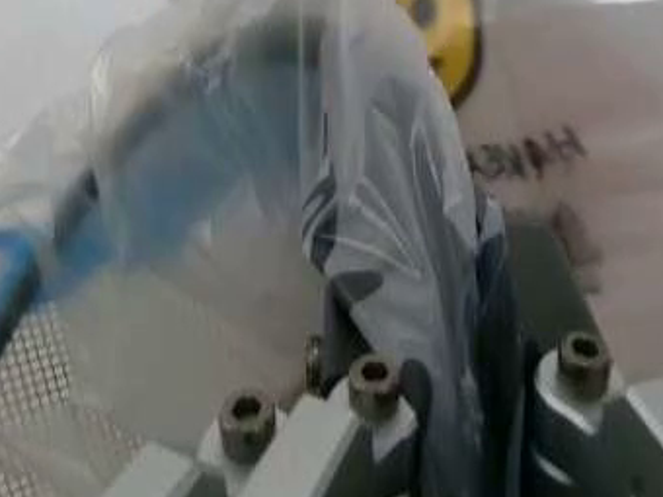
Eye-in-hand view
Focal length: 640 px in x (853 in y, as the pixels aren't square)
Say the depth of the spot at column 525, row 180. Measure in cm. Reply in plain English.
Answer:
Estimated at 35.9 centimeters.
How far apart, point to point, are the spot at column 104, row 256 and the spot at column 149, row 0 (cm)? Reply in plain English.
Answer:
The distance is about 27.9 centimeters.
what's the gap in depth from the spot at column 273, row 61 to the spot at column 104, row 256
Measure in cm. Reply in plain English.
Answer:
The gap is 6.4 centimeters.
Does the spot at column 482, row 41 sit beyond the 50 centimeters mark from the camera? True or false?
Answer:
false
what depth is the spot at column 149, row 0 at
Measure in cm. Reply in plain English.
Answer:
Close to 44.5 centimeters.
I need to know which of the spot at column 57, row 363 and the spot at column 648, row 172 is farther from the camera. Reply in plain English.
Answer:
It's the spot at column 648, row 172.
How far do you reckon the spot at column 273, row 61 is from the spot at column 57, row 363 (cm)? Reply in plain English.
Answer:
Roughly 12.2 centimeters in a straight line.
